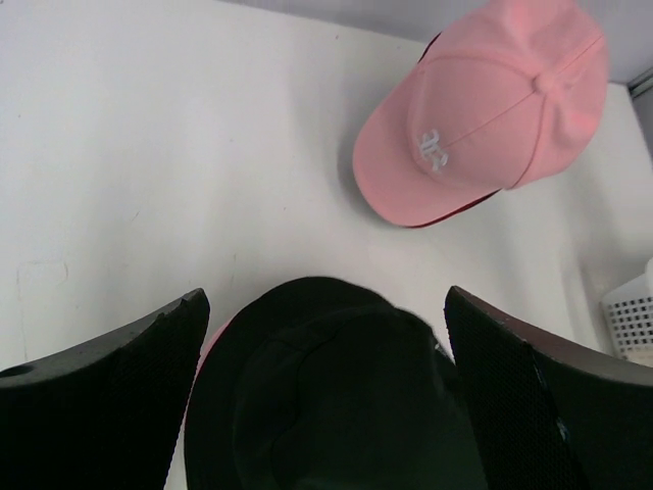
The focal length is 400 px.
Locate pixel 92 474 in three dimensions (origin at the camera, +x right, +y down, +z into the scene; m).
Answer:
(-0.048, 0.045, 0.079)

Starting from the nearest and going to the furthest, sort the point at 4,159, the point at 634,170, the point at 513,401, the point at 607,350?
the point at 513,401 → the point at 4,159 → the point at 607,350 → the point at 634,170

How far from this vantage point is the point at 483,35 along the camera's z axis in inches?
13.36

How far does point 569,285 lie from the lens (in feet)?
1.969

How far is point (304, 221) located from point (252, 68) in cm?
22.9

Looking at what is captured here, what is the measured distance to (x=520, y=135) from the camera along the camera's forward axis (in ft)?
1.118

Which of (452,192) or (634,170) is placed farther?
(634,170)

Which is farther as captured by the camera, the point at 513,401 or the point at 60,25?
the point at 60,25

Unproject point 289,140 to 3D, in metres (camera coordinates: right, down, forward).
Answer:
(-0.054, -0.143, 0.528)

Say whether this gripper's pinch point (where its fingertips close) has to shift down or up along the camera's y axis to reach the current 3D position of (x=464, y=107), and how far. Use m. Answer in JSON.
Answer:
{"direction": "up", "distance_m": 0.142}

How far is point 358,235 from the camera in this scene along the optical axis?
516 millimetres

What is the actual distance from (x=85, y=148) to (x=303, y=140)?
0.848ft

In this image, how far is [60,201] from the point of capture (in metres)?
0.421

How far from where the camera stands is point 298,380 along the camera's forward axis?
0.230 m

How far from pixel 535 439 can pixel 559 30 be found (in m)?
0.372

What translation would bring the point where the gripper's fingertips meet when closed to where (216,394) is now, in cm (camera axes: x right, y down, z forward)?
(-8.6, 9.6, 15.9)

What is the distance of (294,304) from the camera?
1.121 ft

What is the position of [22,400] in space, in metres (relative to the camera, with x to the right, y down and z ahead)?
(-0.047, 0.023, 0.061)

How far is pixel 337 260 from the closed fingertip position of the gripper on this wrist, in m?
0.347

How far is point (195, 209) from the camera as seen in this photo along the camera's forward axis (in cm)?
46.2

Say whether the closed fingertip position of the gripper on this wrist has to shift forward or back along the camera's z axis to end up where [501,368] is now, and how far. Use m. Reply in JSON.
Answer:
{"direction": "back", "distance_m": 0.048}

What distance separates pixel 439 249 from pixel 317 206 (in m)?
0.178

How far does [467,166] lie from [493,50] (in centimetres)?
10.1

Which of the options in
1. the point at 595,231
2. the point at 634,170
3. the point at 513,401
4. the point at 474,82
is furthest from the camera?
the point at 634,170

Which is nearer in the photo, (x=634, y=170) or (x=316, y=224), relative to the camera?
(x=316, y=224)

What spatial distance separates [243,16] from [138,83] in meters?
0.187

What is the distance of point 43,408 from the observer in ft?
0.214
